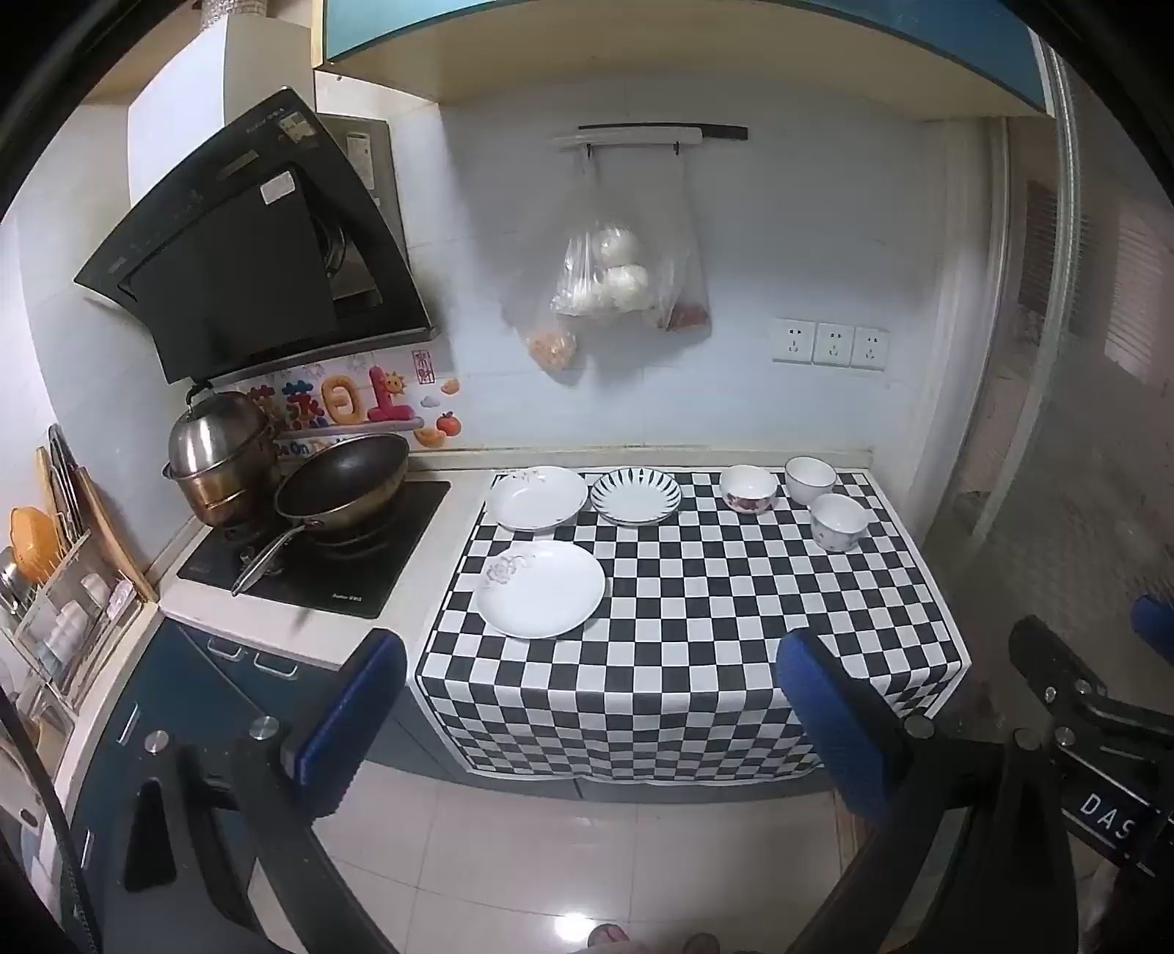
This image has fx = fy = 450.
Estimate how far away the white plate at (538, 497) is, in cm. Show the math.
Real span ~ 21.4 cm
Edges: (486, 500), (586, 500)
Span in pixels = 586 - 486 = 100 px
Depth = focal length * real span / span in pixels = 450 * 21.4 / 100 = 96.3 cm
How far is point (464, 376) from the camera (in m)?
0.949
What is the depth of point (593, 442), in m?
1.020
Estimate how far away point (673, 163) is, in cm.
61.4
